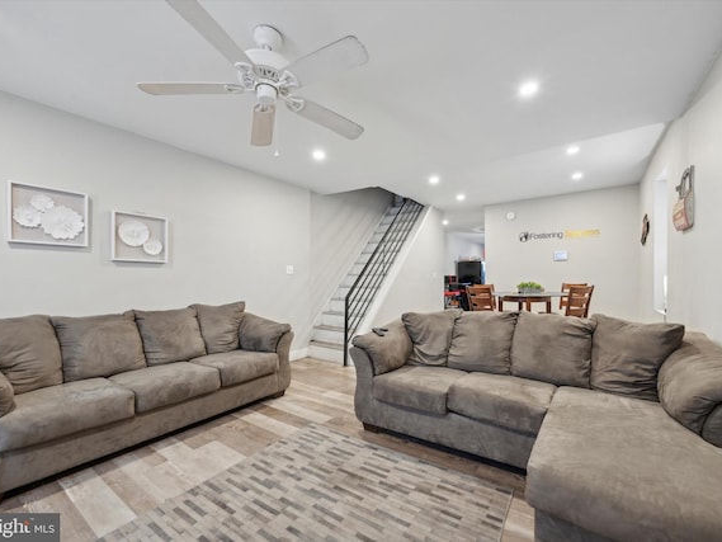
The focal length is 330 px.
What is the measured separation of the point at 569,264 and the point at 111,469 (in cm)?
680

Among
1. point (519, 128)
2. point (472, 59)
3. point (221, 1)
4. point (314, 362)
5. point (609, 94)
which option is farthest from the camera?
point (314, 362)

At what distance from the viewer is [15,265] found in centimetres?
274

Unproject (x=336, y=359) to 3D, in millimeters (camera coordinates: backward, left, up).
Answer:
(-4909, 344, -1334)

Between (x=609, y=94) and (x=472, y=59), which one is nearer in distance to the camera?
(x=472, y=59)

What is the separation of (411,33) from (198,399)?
10.2 ft

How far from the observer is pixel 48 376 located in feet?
8.10

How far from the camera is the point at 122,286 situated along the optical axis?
332cm

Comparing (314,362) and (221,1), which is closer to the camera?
(221,1)

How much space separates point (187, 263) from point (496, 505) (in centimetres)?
368

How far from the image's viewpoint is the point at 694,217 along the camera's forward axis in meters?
2.28

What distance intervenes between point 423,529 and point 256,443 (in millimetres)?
1436

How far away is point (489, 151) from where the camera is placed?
3.68 metres

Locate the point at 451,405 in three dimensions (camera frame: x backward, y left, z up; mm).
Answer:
(-2254, -640, -946)

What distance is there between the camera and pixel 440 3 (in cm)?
167

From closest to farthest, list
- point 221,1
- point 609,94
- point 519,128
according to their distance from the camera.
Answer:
1. point 221,1
2. point 609,94
3. point 519,128

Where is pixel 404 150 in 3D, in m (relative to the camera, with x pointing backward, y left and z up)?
(-3.72, -0.51, 1.38)

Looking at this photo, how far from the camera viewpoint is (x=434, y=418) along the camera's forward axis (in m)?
2.34

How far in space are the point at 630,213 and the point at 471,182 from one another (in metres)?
2.77

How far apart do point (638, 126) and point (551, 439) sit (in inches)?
126

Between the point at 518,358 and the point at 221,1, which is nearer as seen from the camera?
the point at 221,1

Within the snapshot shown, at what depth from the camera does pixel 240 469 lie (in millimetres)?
2193

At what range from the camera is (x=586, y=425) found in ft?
5.25
